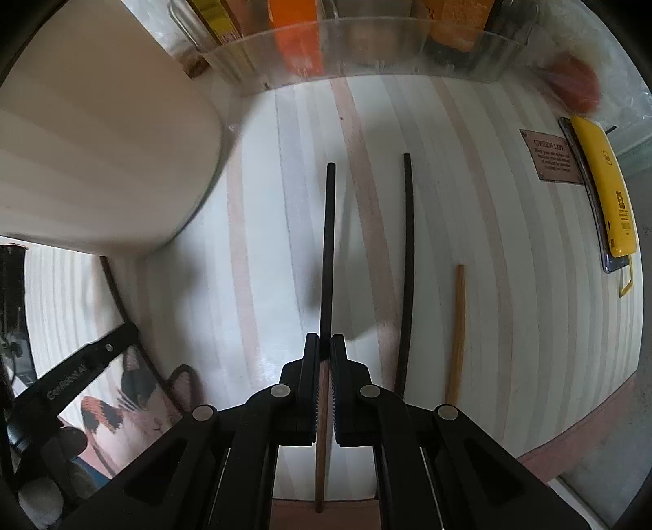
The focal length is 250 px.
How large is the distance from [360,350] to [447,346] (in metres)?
0.059

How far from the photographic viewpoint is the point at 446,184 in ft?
0.503

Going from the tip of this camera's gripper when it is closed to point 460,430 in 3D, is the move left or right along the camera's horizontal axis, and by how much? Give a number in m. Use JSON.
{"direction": "right", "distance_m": 0.037}

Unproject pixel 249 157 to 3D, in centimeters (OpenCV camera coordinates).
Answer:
(-5.7, -9.1, 16.9)

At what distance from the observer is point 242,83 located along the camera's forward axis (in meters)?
0.156

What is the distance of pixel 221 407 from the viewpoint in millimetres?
165

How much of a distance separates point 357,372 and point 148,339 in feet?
0.606

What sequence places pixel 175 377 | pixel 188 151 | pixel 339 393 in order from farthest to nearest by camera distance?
pixel 175 377 → pixel 188 151 → pixel 339 393

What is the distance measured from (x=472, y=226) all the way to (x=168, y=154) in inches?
8.02

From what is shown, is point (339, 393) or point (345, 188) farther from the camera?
point (345, 188)

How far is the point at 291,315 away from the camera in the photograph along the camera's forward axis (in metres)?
0.162

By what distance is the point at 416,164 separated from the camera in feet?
0.512

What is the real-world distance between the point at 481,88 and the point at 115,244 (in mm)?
331

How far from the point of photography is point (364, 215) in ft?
0.521

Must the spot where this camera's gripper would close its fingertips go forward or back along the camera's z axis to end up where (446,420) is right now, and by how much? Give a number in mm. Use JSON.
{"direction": "back", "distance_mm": 71}

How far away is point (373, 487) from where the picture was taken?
0.150 metres

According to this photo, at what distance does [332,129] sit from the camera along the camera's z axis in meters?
0.163

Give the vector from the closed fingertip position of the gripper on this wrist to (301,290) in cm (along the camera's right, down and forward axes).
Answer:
(-1.6, -2.8, 3.2)

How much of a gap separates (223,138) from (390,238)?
155 mm

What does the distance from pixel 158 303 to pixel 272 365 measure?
0.108 meters

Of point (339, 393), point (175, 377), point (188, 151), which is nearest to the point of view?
point (339, 393)

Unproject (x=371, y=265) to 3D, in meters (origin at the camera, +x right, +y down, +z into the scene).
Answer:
(0.030, -0.007, 0.157)

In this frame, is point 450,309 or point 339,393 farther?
point 450,309

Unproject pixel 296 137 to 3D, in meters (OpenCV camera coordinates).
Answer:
(-0.021, -0.104, 0.165)

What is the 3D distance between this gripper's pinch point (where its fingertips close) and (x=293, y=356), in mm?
41

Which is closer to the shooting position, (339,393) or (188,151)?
(339,393)

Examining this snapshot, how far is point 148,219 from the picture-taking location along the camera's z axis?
135 millimetres
